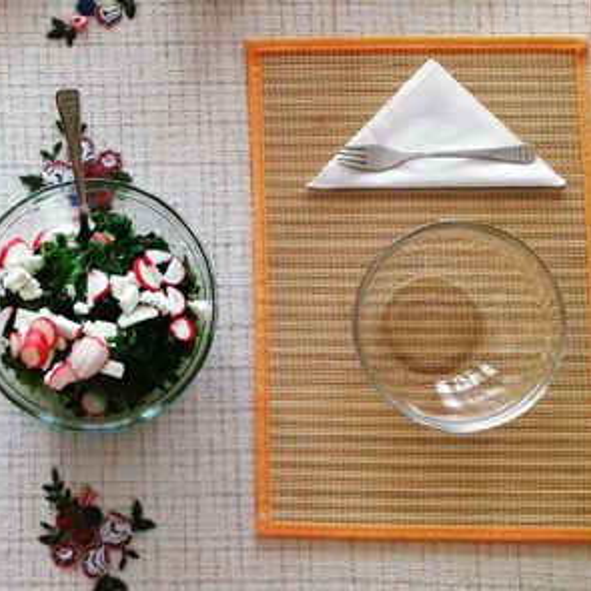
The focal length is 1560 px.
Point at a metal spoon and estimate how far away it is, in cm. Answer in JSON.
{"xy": [75, 149], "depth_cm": 134.1}
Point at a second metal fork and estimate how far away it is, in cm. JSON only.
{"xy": [397, 157], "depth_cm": 140.6}
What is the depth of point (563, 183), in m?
1.406
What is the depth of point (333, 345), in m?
1.403
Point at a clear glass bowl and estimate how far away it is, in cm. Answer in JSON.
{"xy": [53, 217], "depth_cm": 139.4}
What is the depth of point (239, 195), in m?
1.420
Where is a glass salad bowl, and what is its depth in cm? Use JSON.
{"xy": [99, 295], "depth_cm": 129.5}
